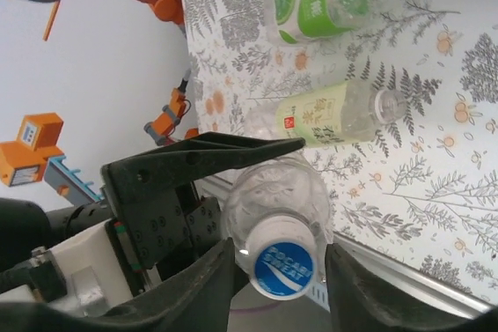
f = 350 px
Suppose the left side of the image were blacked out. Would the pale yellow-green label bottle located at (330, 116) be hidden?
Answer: No
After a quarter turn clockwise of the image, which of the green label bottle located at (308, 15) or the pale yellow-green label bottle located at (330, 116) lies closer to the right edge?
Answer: The green label bottle
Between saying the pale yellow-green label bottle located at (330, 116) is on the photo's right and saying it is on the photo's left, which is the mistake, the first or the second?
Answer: The second
